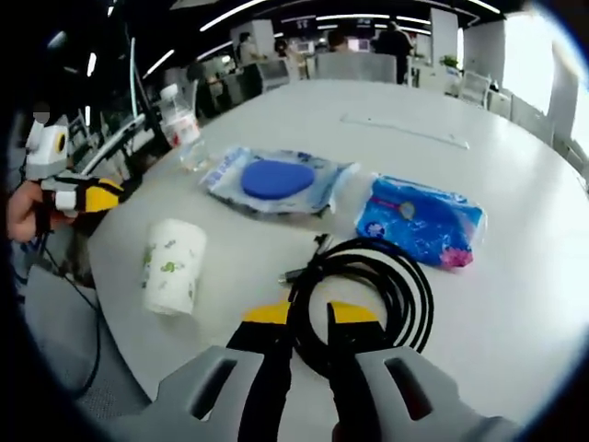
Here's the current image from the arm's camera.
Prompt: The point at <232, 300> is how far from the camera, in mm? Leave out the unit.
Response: 159

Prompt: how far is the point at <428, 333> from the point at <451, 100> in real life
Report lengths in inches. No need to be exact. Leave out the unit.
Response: 35

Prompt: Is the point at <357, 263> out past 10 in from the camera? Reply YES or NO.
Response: NO

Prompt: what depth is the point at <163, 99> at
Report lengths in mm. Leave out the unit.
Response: 226

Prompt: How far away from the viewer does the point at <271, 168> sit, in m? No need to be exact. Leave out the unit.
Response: 0.27

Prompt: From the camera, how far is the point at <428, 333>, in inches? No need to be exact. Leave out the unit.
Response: 4

